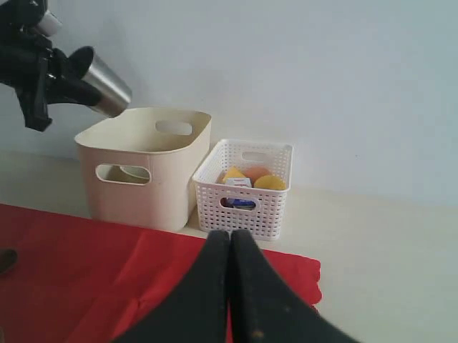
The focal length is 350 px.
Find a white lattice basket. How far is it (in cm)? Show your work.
Position in the image: (262, 219)
Edge pixels: (196, 184), (286, 193)
Size in the image = √((286 - 196)² + (193 - 184)²) = 90 px
Physical size ≈ 13.3 cm
Depth = focal length × physical size / size in the image = 350 × 13.3 / 90 = 51.7 cm
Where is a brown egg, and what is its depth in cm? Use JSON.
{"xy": [256, 171], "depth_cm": 69.8}
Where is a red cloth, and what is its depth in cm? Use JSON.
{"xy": [86, 278], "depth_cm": 44.0}
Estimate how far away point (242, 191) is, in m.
0.511
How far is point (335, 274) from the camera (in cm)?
47.6
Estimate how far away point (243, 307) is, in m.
0.075
